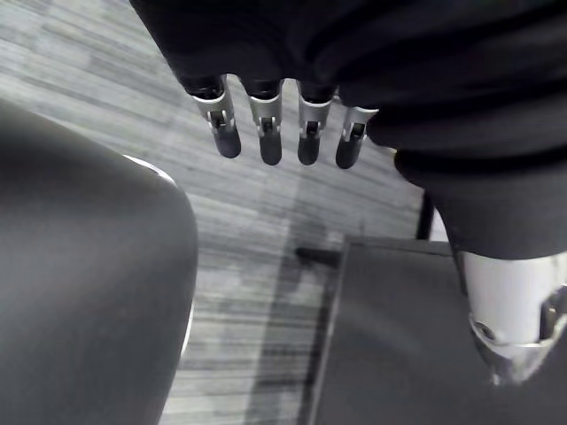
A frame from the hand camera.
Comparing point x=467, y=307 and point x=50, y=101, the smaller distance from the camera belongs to point x=467, y=307.
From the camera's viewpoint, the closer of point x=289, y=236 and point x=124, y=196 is point x=124, y=196.
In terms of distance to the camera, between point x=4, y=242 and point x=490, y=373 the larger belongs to point x=490, y=373.
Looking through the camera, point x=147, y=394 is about 148mm away.
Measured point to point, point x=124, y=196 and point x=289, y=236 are 582mm apart.
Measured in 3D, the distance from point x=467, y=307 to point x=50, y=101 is 742mm.
